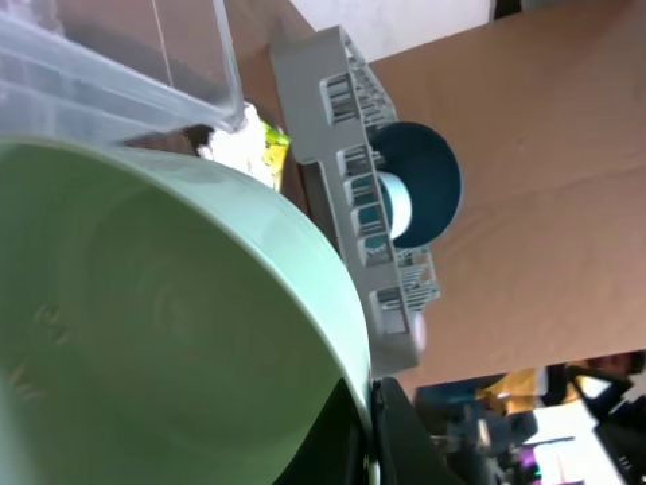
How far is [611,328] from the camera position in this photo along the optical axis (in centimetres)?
95.1

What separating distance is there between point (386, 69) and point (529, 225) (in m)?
0.51

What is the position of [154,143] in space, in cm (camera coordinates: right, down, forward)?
(-11.5, -6.8, 31.1)

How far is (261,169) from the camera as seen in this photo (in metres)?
0.45

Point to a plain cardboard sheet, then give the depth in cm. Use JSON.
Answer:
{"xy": [575, 202], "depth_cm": 95.2}

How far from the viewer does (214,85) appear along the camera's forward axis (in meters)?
0.22

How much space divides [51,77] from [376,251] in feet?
1.50

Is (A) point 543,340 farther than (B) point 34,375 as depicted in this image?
Yes

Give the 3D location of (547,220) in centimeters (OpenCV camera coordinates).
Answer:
(52.3, -5.2, 97.4)

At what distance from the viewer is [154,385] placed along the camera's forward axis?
14.4 centimetres

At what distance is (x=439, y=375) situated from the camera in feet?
3.55

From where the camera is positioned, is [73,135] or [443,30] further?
[443,30]

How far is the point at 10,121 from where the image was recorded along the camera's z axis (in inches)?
6.81

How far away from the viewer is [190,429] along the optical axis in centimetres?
14.6

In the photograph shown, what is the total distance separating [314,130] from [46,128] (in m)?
0.41

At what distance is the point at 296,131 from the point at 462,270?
24.86 inches

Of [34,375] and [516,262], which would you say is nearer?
[34,375]

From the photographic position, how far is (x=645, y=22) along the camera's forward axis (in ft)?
2.88
